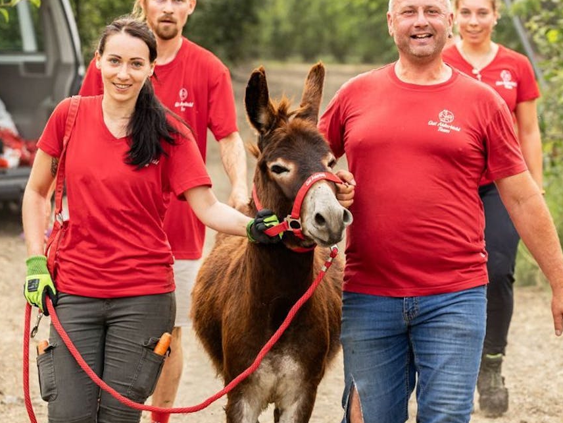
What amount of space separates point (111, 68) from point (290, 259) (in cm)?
96

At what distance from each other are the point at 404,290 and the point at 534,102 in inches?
177

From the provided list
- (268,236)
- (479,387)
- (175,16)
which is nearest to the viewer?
(268,236)

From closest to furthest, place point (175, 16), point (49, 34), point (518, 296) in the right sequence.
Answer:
point (175, 16) → point (518, 296) → point (49, 34)

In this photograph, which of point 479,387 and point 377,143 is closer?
point 377,143

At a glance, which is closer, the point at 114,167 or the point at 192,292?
the point at 114,167

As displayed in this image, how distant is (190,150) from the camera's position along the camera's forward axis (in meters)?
8.60

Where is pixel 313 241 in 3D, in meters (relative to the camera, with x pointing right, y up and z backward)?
(0.11, -0.10, -7.93)

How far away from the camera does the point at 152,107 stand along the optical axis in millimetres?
8466

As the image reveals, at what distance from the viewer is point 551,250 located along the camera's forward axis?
26.9ft

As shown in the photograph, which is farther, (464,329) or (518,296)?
(518,296)

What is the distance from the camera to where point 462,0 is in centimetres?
1278

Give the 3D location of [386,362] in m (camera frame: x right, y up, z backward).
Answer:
(0.39, -0.56, -8.36)

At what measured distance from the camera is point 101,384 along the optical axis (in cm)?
808

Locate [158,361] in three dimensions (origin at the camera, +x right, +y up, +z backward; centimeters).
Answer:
(-46, -56, -845)

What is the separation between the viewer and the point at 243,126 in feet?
134

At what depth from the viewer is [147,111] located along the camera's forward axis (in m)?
8.42

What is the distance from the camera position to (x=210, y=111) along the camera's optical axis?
1084 centimetres

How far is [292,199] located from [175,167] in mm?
686

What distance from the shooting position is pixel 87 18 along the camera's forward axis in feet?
112

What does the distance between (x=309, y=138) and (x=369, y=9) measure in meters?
37.6

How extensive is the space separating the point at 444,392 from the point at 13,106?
17.6m

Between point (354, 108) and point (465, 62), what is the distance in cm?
424
